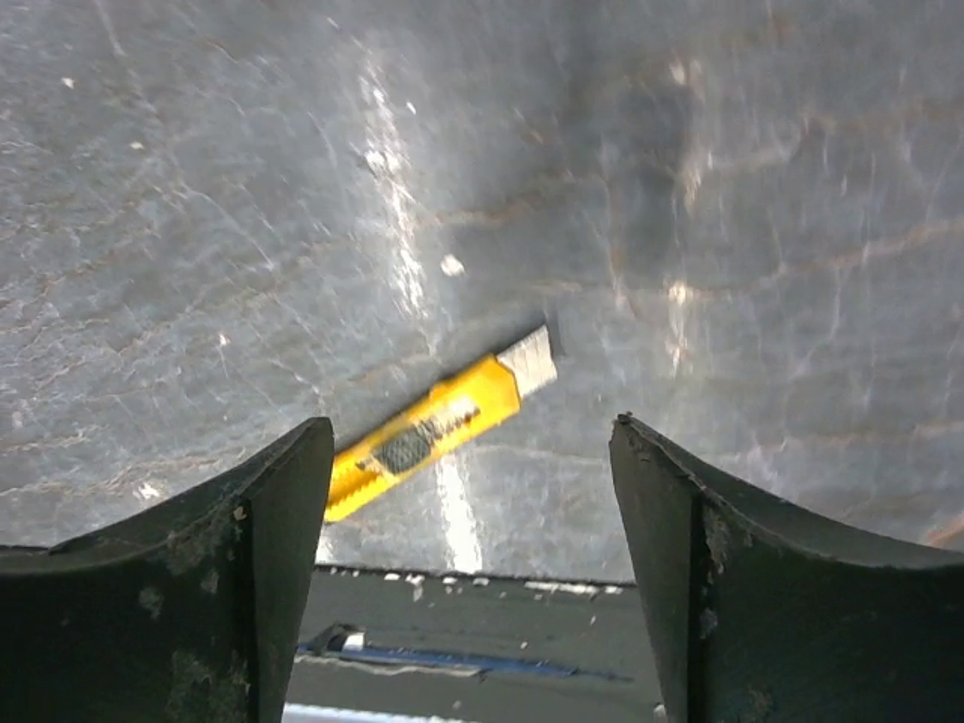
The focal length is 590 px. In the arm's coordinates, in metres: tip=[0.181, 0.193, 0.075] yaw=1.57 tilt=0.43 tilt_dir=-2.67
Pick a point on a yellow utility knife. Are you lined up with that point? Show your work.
Yellow utility knife: pixel (476, 399)
Spot straight below the gripper: (509, 326)
Offset right in the image ~ -0.010 m
Offset up in the image ~ -0.026 m
Image right, in the arm's axes = (cos(yaw), sin(yaw)) = (cos(1.57), sin(1.57)) = (0.001, 1.000)
Image up, in the arm's axes = (-sin(yaw), cos(yaw)) = (-1.000, 0.001)
Move = offset right * image right + offset up * image up = -0.010 * (0.001, 1.000) + (-0.026) * (-1.000, 0.001) = (0.026, -0.010) m
Target = tip + move = (0.181, 0.193) + (0.026, -0.010) = (0.207, 0.183) m
Length of the move = sqrt(0.026**2 + (-0.010)**2) = 0.028 m
Lined up (within 0.02 m)? 0.028 >= 0.02, so no
